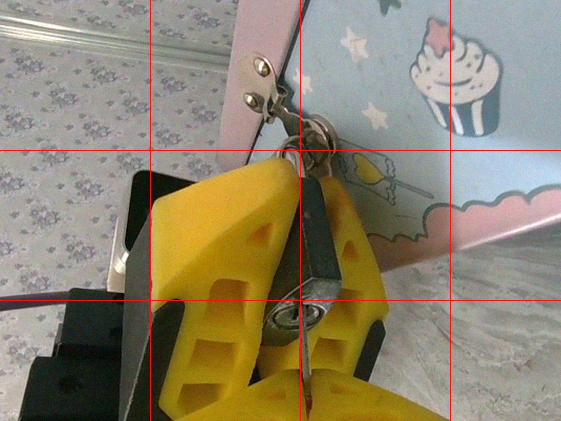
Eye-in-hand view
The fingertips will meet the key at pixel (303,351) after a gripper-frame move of 1 mm to the left, 13 mm up and 2 mm back.
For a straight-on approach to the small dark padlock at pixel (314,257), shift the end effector 1 mm to the right and 33 mm up.
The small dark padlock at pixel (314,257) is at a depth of 81 mm.
